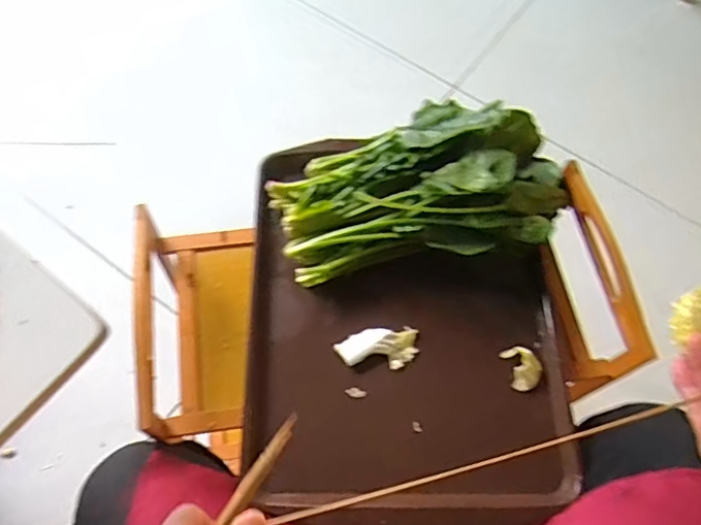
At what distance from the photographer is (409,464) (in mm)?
559

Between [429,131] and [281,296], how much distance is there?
25.3 cm

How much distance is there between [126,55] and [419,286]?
1167 mm

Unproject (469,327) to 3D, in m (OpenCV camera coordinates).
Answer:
(0.126, 0.069, 0.619)

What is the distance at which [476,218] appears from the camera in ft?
2.032

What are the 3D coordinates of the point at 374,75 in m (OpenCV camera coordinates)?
(0.054, -0.431, 1.343)

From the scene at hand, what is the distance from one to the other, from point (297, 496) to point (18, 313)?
340 mm

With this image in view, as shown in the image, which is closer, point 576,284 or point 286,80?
point 576,284

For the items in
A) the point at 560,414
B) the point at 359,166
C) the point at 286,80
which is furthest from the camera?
the point at 286,80

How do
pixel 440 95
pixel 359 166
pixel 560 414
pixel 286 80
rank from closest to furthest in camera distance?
pixel 560 414 < pixel 359 166 < pixel 440 95 < pixel 286 80

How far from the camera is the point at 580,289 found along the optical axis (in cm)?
66.2

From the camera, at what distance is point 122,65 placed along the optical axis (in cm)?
141.8

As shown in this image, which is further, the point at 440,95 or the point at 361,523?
the point at 440,95

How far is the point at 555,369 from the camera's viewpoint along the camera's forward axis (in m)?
0.604

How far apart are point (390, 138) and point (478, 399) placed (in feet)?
1.018

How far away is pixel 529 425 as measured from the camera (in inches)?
23.02

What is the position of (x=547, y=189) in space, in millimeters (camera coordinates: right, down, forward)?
(212, -79, 634)

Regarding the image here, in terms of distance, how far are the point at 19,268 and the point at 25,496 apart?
759 millimetres

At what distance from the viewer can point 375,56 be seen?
134.5cm

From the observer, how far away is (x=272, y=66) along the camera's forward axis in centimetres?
143.5

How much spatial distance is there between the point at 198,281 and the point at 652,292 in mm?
1175

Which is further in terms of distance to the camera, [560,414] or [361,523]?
[560,414]

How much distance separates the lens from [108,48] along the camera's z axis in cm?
145.8
